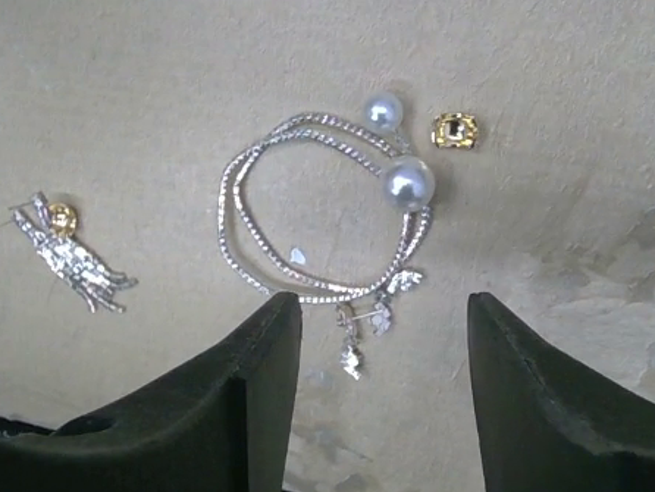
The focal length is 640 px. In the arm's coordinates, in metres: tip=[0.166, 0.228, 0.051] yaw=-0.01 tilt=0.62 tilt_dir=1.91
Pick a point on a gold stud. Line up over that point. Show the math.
Gold stud: pixel (457, 131)
Where the gripper would land: (419, 246)
Error right in the picture ≈ 0.011 m
Error up in the picture ≈ 0.034 m
Picture right, in the arm's axes = (cos(yaw), sin(yaw)) = (cos(-0.01), sin(-0.01)) = (1.000, -0.010)
Picture up, in the arm's axes = (-sin(yaw), cos(yaw)) = (0.010, 1.000)
Move = error right * picture right + error up * picture up = 0.011 * (1.000, -0.010) + 0.034 * (0.010, 1.000) = (0.011, 0.034) m
New position = tip + move = (0.166, 0.228) + (0.011, 0.034) = (0.177, 0.262) m
Distance to move = sqrt(0.011^2 + 0.034^2) = 0.036 m
Lined up before the move (within 0.02 m)? 0.036 >= 0.02, so no
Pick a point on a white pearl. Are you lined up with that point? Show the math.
White pearl: pixel (406, 175)
Where the gripper would land: (419, 246)
Error right in the picture ≈ -0.003 m
Error up in the picture ≈ 0.022 m
Picture right, in the arm's axes = (cos(yaw), sin(yaw)) = (cos(-0.01), sin(-0.01)) = (1.000, -0.010)
Picture up, in the arm's axes = (-sin(yaw), cos(yaw)) = (0.010, 1.000)
Move = error right * picture right + error up * picture up = -0.003 * (1.000, -0.010) + 0.022 * (0.010, 1.000) = (-0.003, 0.022) m
New position = tip + move = (0.166, 0.228) + (-0.003, 0.022) = (0.163, 0.250) m
Distance to move = sqrt((-0.003)^2 + 0.022^2) = 0.022 m
Lined up (within 0.02 m)? 0.022 >= 0.02, so no
